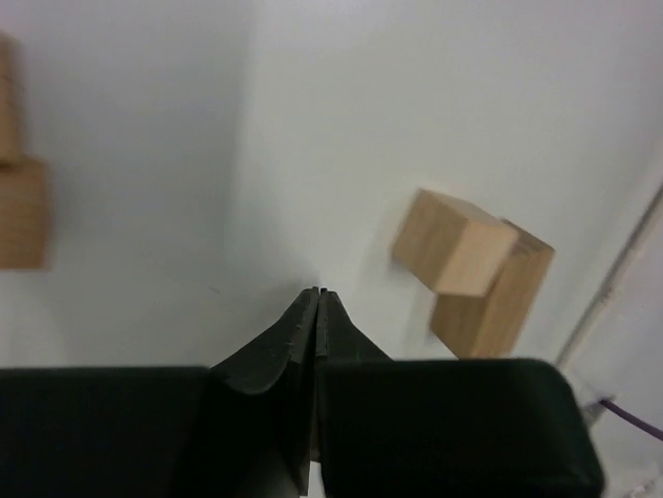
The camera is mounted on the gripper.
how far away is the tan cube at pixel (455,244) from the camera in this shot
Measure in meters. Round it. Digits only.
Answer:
0.14
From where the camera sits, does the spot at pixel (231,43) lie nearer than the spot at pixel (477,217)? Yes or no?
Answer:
yes
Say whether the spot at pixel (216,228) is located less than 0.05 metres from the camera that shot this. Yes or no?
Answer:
no
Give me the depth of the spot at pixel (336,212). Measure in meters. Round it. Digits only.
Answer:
0.15
